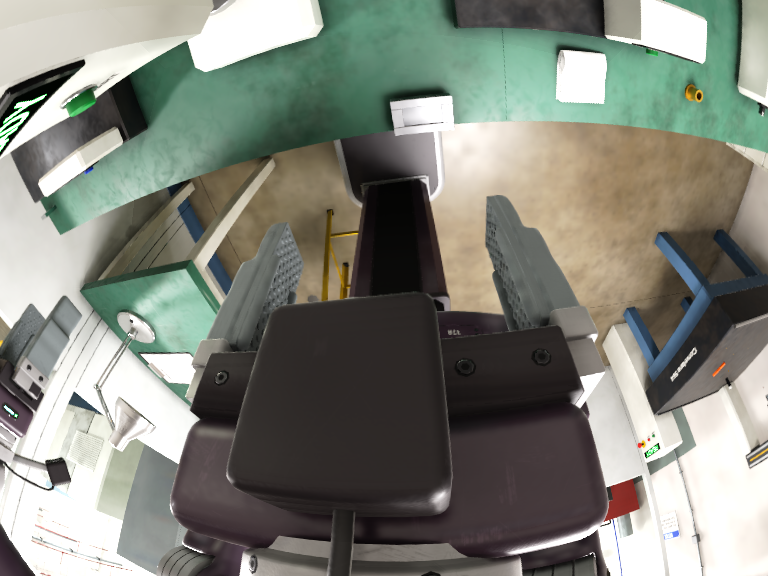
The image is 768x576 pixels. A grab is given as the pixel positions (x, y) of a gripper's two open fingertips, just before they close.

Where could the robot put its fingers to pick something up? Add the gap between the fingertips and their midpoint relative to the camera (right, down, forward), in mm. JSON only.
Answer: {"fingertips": [[419, 90], [424, 134]], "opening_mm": 81, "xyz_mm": [64, -294, 488]}

